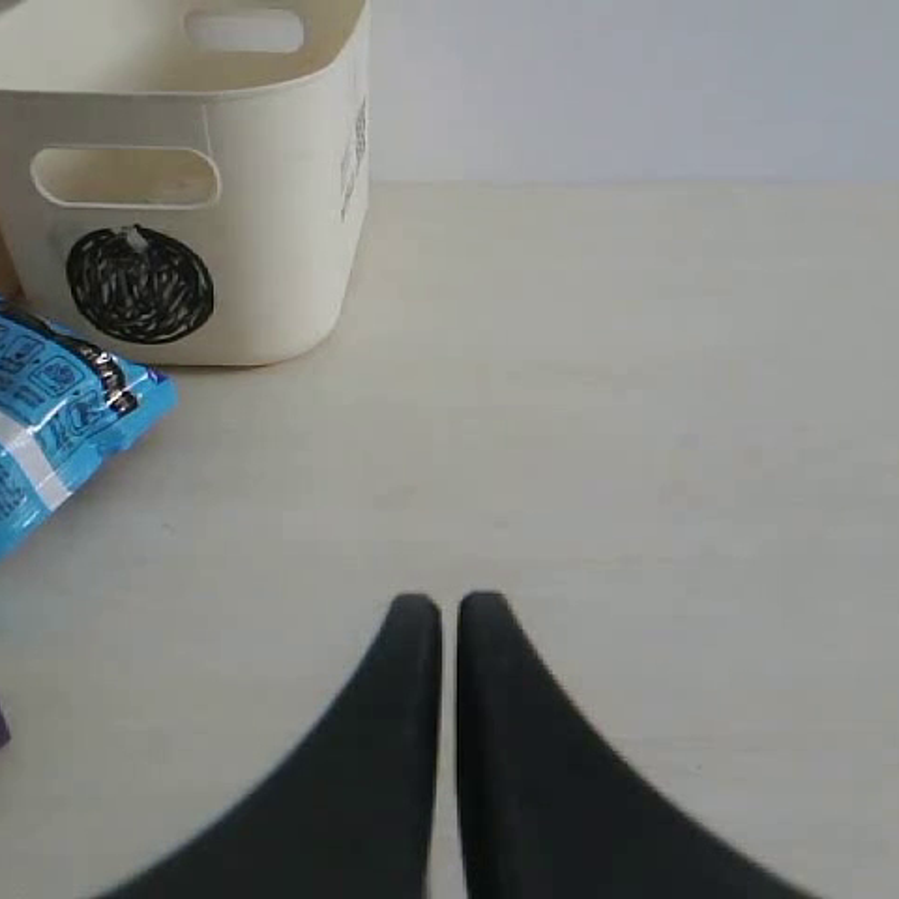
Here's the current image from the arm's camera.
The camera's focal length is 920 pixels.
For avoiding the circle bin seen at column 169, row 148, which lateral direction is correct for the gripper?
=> right
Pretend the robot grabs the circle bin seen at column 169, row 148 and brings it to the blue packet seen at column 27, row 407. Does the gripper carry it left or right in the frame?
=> left
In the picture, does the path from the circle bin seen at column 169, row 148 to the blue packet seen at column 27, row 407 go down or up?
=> down
